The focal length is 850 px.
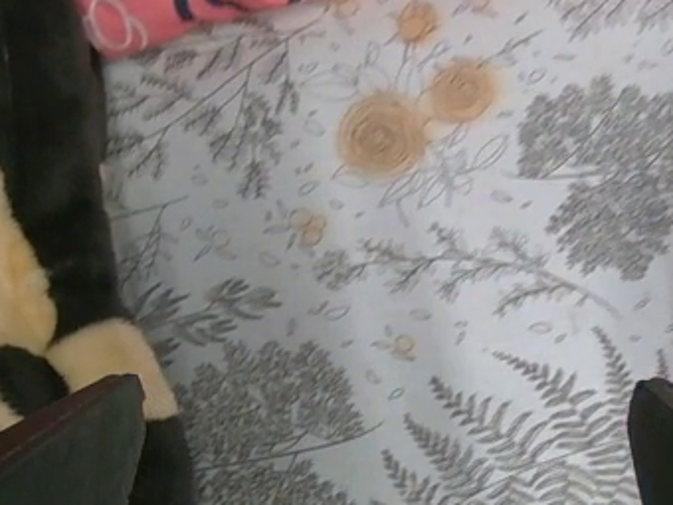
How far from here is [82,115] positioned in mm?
315

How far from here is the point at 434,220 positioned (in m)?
0.371

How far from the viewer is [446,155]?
1.233ft

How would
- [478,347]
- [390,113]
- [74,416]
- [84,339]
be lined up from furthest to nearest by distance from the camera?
1. [390,113]
2. [478,347]
3. [84,339]
4. [74,416]

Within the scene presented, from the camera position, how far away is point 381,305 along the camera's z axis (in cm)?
36.8

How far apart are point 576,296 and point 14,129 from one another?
226mm

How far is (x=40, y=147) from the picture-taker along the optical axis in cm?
29.6

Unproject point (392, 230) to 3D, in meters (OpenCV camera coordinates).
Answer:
(0.025, -0.009, 0.374)

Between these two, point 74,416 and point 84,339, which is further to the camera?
point 84,339

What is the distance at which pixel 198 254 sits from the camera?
38.6 cm

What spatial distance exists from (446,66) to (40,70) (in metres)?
0.172

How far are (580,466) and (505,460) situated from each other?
0.031m

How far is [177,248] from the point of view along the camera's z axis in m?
0.388

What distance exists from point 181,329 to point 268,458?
6.9 cm

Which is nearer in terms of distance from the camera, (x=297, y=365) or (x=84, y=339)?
(x=84, y=339)

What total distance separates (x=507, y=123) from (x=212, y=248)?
142 mm

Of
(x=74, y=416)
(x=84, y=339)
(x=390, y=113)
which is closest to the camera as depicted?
(x=74, y=416)

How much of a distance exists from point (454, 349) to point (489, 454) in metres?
0.046

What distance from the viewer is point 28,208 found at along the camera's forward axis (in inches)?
11.43

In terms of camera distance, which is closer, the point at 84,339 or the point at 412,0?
the point at 84,339

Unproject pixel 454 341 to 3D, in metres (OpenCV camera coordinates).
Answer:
(0.051, 0.038, 0.361)

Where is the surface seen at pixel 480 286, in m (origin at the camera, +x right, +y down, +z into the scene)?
(0.062, 0.015, 0.363)

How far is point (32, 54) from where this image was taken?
1.000 ft
